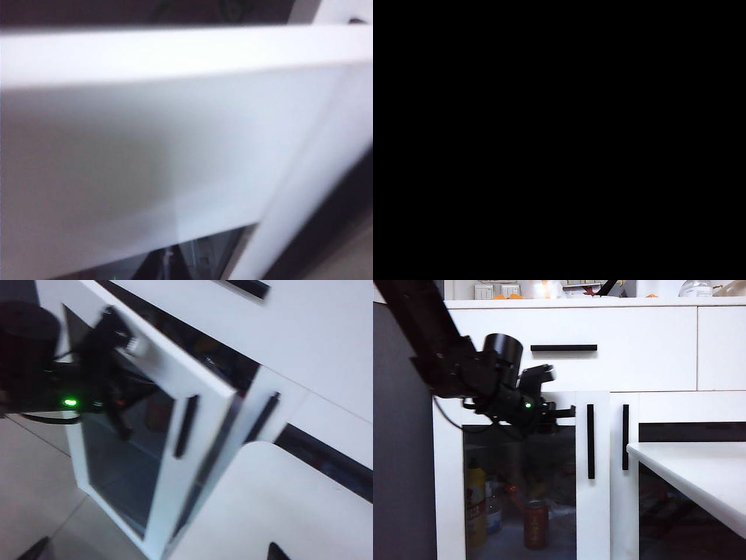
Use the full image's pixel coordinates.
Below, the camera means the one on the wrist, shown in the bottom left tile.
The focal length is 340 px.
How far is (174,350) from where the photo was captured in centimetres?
36.9

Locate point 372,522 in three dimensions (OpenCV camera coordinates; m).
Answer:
(0.256, 0.141, 0.467)

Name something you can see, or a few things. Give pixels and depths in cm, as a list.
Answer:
- table (298, 527): 44.1 cm

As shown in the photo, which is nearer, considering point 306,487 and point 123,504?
point 306,487

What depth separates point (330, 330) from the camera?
0.352m

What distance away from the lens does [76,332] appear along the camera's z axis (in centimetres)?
60.5

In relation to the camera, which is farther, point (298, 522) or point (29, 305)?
point (298, 522)

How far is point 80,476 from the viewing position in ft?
3.775

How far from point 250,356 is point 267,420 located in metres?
0.103

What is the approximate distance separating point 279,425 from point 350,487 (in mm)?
141

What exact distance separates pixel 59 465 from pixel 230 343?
102.0cm

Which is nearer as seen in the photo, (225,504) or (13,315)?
(13,315)

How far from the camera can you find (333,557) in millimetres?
427

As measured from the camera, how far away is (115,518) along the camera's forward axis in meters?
1.182

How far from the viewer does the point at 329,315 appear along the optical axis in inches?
13.47

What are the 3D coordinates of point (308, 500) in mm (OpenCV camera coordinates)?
(167, 111, 466)

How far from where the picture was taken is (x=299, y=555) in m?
0.420
